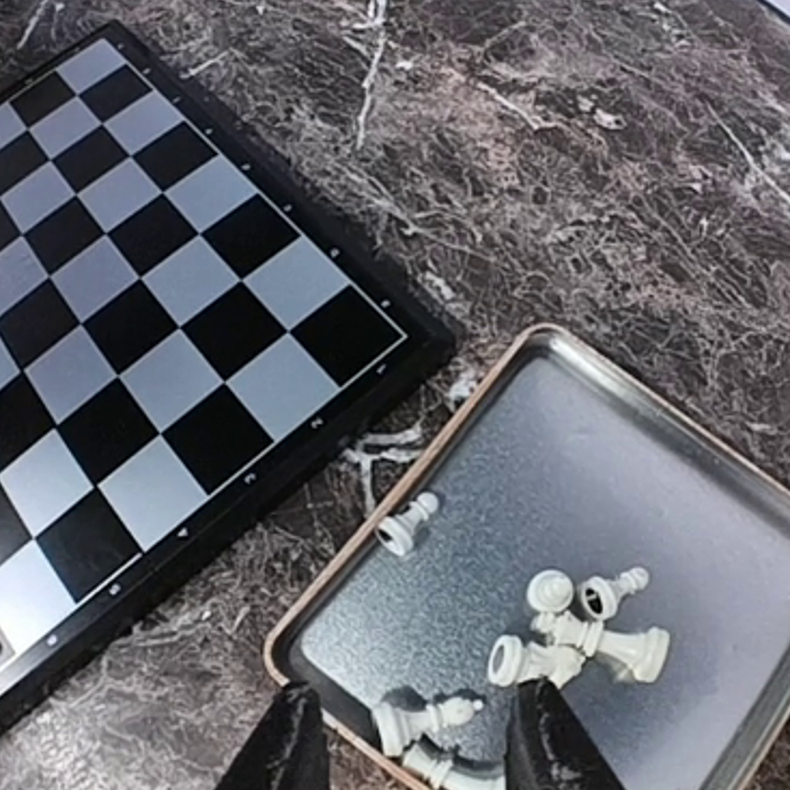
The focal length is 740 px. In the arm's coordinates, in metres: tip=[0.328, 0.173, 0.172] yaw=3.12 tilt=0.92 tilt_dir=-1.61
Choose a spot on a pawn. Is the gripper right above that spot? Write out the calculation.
Pawn: pixel (399, 726)
Where the gripper would land: (410, 701)
Error right in the picture ≈ -0.003 m
Error up in the picture ≈ -0.009 m
Picture right, in the arm's axes = (cos(yaw), sin(yaw)) = (cos(3.12), sin(3.12)) = (-1.000, 0.022)
Picture up, in the arm's axes = (-sin(yaw), cos(yaw)) = (-0.022, -1.000)
Move = error right * picture right + error up * picture up = -0.003 * (-1.000, 0.022) + (-0.009) * (-0.022, -1.000) = (0.003, 0.009) m
Goal = tip + move = (0.328, 0.173) + (0.003, 0.009) = (0.331, 0.182) m
Distance to move = sqrt(0.003^2 + 0.009^2) = 0.009 m
Lined up (within 0.02 m)? 0.009 < 0.02, so yes
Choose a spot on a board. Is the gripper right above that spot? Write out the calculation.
Board: pixel (125, 339)
Where the gripper would land: (410, 701)
Error right in the picture ≈ -0.115 m
Error up in the picture ≈ 0.133 m
Picture right, in the arm's axes = (cos(yaw), sin(yaw)) = (cos(3.12), sin(3.12)) = (-1.000, 0.022)
Picture up, in the arm's axes = (-sin(yaw), cos(yaw)) = (-0.022, -1.000)
Move = error right * picture right + error up * picture up = -0.115 * (-1.000, 0.022) + 0.133 * (-0.022, -1.000) = (0.112, -0.136) m
Goal = tip + move = (0.328, 0.173) + (0.112, -0.136) = (0.440, 0.037) m
Distance to move = sqrt(0.112^2 + (-0.136)^2) = 0.176 m
Lined up (within 0.02 m)? 0.176 >= 0.02, so no
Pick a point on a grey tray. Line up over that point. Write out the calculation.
Grey tray: pixel (567, 468)
Where the gripper would land: (410, 701)
Error right in the picture ≈ 0.060 m
Error up in the picture ≈ 0.085 m
Picture right, in the arm's axes = (cos(yaw), sin(yaw)) = (cos(3.12), sin(3.12)) = (-1.000, 0.022)
Picture up, in the arm's axes = (-sin(yaw), cos(yaw)) = (-0.022, -1.000)
Move = error right * picture right + error up * picture up = 0.060 * (-1.000, 0.022) + 0.085 * (-0.022, -1.000) = (-0.062, -0.084) m
Goal = tip + move = (0.328, 0.173) + (-0.062, -0.084) = (0.266, 0.089) m
Distance to move = sqrt((-0.062)^2 + (-0.084)^2) = 0.104 m
Lined up to begin with (within 0.02 m)? 0.104 >= 0.02, so no
